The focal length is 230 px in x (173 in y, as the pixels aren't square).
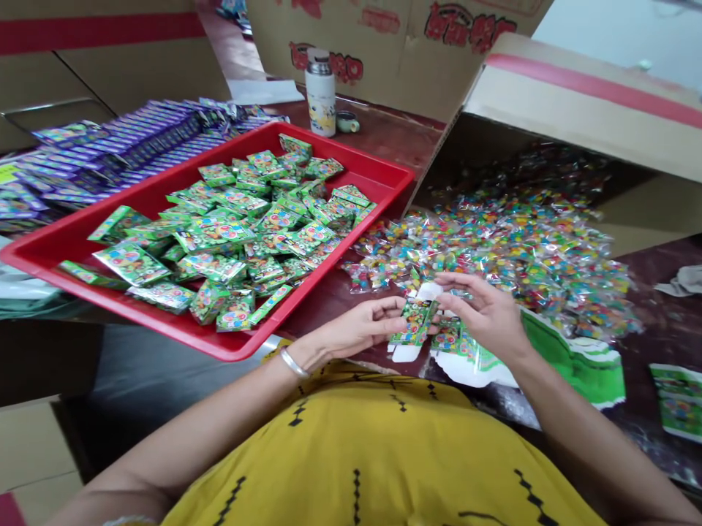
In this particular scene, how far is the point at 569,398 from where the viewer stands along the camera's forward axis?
8.47 inches

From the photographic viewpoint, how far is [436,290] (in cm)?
29.5

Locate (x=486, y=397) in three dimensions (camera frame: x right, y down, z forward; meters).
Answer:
(0.222, 0.293, 0.349)

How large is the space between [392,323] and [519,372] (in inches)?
6.22

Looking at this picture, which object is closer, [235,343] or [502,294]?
[502,294]

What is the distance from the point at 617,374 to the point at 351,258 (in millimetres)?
541

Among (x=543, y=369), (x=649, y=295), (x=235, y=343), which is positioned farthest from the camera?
(x=649, y=295)

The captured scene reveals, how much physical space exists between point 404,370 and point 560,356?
0.252 metres

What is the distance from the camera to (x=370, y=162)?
0.591 meters

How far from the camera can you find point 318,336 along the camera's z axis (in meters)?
0.290

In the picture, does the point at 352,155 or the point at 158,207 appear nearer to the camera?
the point at 158,207

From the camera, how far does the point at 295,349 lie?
293mm

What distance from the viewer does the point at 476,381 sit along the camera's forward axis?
0.324m

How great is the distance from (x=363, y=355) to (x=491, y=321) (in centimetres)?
22.4

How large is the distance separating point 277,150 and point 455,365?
2.392 ft

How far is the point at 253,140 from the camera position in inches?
21.03

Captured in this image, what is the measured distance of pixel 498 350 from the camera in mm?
232

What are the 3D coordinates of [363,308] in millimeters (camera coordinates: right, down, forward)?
(18, 80, 304)

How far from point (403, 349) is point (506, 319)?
0.432 feet

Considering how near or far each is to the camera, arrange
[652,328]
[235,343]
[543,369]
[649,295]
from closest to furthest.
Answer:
[543,369] < [235,343] < [652,328] < [649,295]

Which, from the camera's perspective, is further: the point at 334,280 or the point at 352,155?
the point at 352,155

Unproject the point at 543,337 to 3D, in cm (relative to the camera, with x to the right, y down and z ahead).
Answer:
(32.1, 16.7, 34.2)

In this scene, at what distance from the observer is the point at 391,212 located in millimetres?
523
